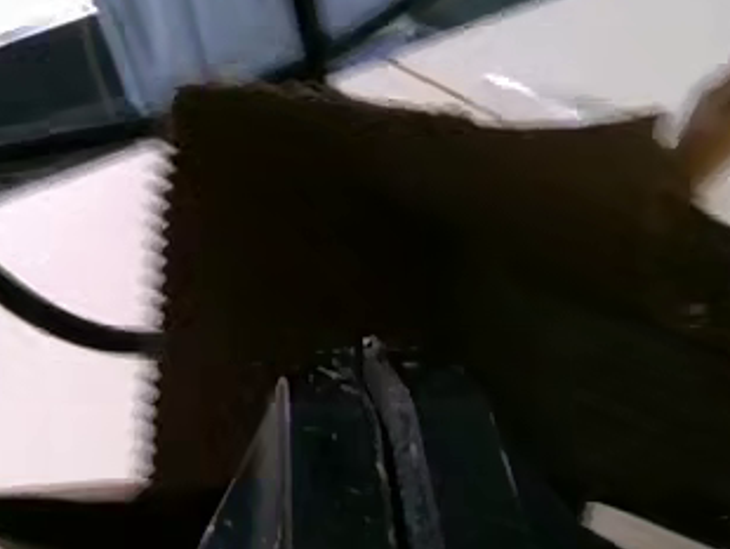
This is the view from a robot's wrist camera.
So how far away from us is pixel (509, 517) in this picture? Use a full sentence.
Along the camera's viewing axis, pixel (509, 517) is 6.7cm out.
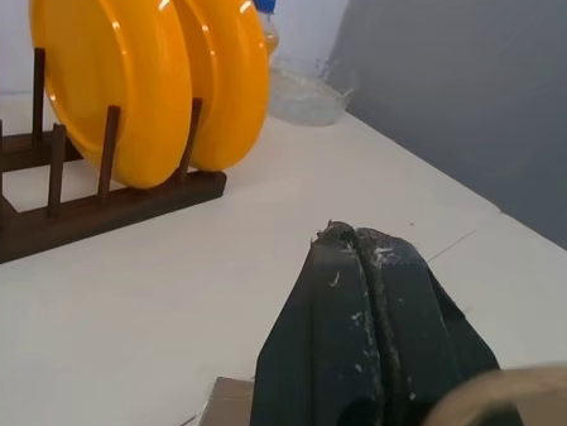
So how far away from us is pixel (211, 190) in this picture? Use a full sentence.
Along the camera's viewing axis, pixel (211, 190) is 46.2cm out.
